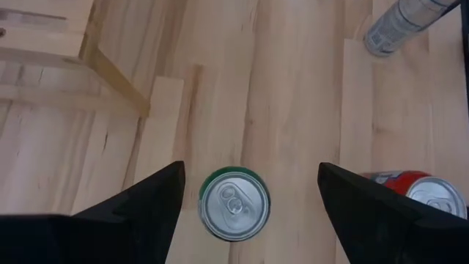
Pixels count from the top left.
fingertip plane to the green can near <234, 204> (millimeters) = 65
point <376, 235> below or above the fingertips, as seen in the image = below
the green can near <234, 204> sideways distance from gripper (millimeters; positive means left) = 11
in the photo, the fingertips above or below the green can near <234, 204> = above
